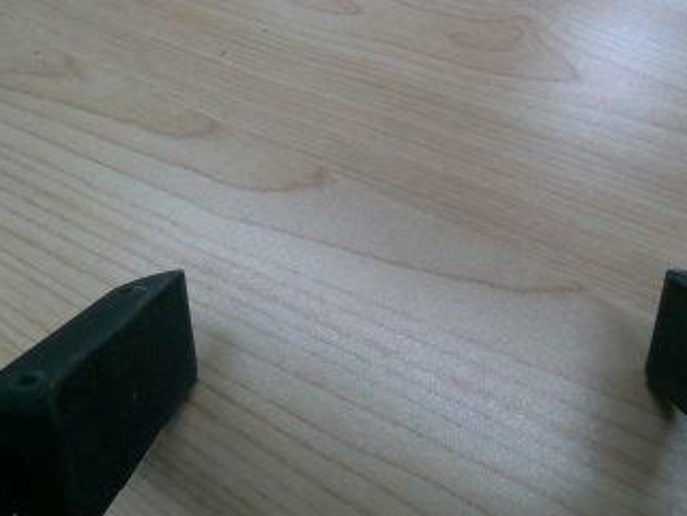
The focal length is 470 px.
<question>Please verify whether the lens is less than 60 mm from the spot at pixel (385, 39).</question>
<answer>Nope</answer>
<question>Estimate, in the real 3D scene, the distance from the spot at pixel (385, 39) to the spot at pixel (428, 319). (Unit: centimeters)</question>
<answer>8.5 cm</answer>
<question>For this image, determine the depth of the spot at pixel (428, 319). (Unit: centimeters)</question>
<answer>9.9 cm</answer>
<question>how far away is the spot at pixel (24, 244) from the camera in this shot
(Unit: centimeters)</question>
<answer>11.5 cm</answer>
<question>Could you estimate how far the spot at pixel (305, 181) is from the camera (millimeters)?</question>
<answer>117 mm</answer>
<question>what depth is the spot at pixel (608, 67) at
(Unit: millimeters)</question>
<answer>125 mm</answer>
